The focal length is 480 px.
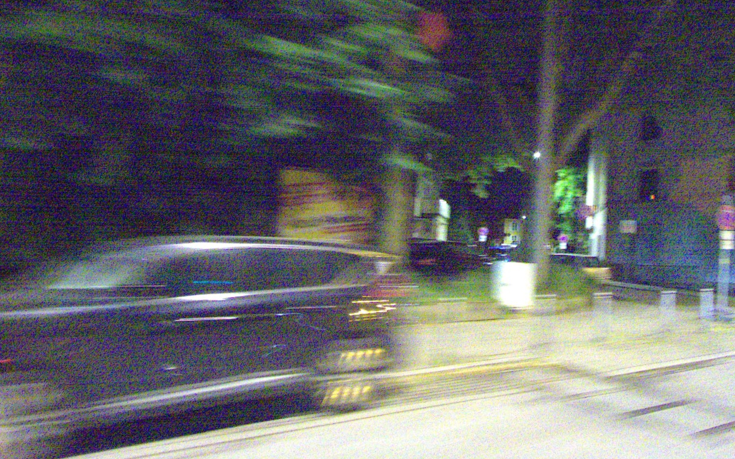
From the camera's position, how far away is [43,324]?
347 cm

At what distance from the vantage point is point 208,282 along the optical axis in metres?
4.16

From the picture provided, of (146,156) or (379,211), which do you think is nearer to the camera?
(146,156)

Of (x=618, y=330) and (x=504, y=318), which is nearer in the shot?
(x=618, y=330)

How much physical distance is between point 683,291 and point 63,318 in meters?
21.8

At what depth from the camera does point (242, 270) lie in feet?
14.4

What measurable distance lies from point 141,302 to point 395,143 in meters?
5.22

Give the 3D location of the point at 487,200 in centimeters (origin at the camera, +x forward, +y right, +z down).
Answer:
(5458, 1368, -314)

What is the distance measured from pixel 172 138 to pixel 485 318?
7.41m

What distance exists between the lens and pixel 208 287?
4173mm

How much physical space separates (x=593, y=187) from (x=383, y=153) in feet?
88.7

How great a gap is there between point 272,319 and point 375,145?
6.21m

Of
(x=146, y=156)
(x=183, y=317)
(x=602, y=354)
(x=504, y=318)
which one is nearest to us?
(x=183, y=317)

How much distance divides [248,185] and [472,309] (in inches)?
216

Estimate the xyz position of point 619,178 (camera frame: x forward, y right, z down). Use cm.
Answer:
(2637, 1387, -267)

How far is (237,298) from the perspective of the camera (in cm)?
423

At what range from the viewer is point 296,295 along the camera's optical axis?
448 cm

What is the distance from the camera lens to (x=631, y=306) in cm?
1365

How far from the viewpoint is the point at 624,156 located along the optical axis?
86.2ft

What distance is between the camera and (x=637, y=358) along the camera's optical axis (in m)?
7.30

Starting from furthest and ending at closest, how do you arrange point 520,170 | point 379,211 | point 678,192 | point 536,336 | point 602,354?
point 678,192 → point 520,170 → point 379,211 → point 536,336 → point 602,354

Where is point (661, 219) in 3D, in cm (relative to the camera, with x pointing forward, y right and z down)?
(2419, 1490, -47)
